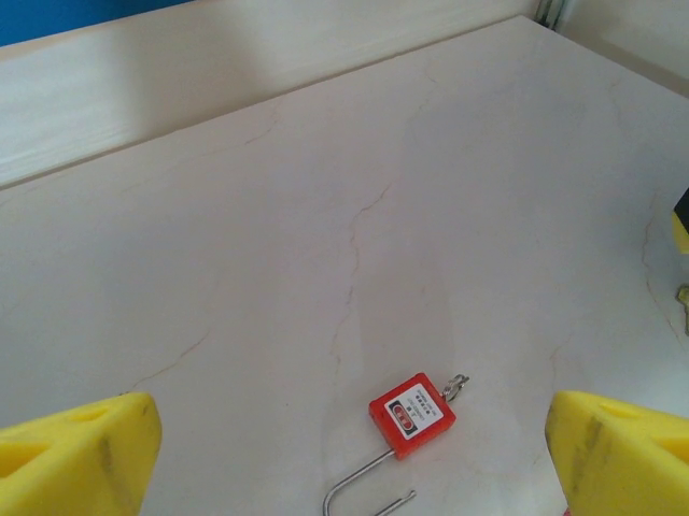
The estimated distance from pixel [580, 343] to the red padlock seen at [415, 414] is 15.2 centimetres.
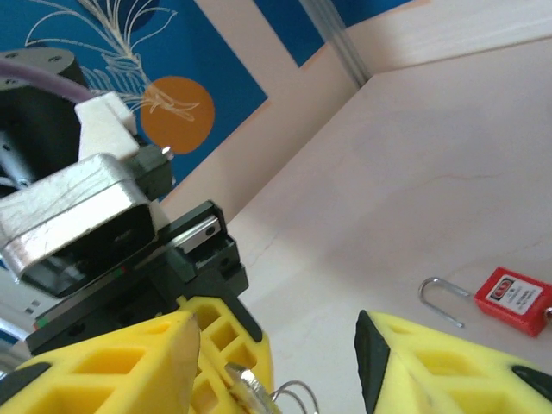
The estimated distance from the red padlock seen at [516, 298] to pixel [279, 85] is 67.4 centimetres.
